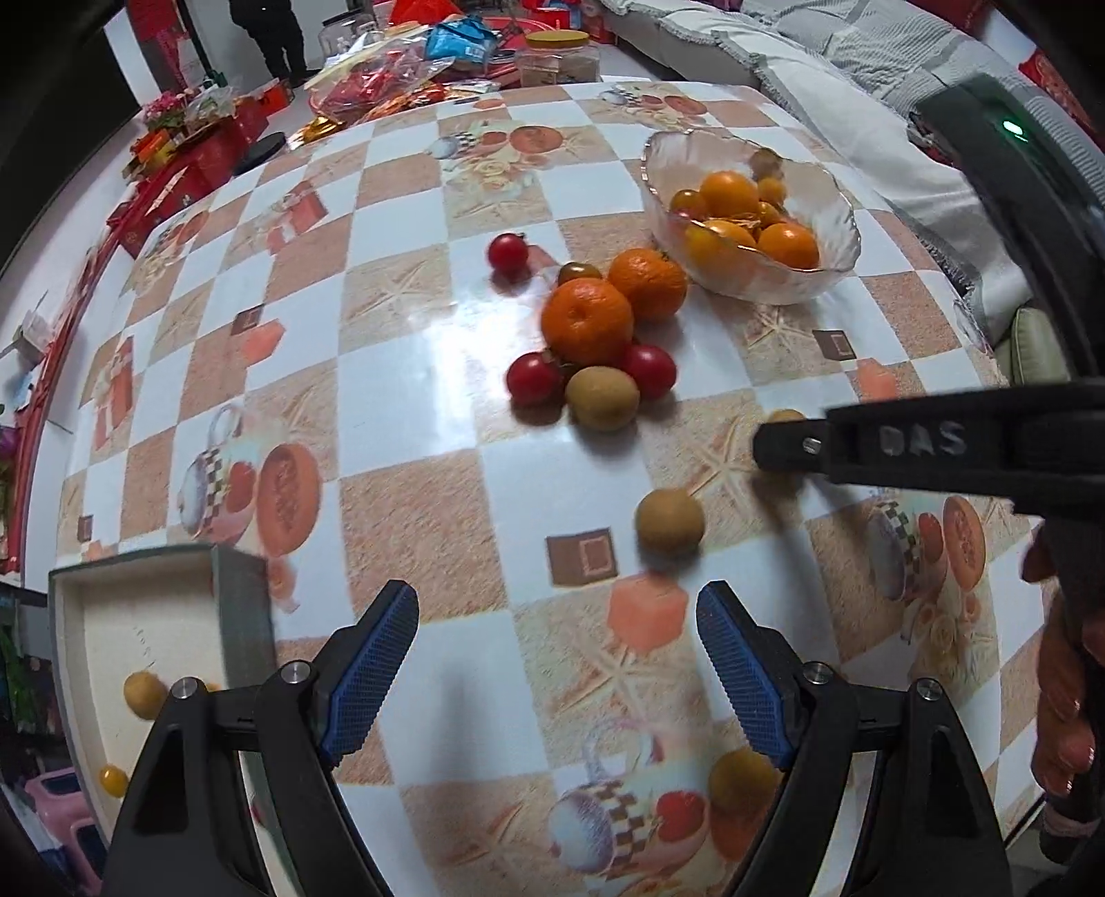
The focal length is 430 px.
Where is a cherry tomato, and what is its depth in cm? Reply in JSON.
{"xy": [650, 366], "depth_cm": 16.1}
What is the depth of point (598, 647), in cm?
14.5
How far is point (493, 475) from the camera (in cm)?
16.7
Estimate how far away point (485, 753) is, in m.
0.132
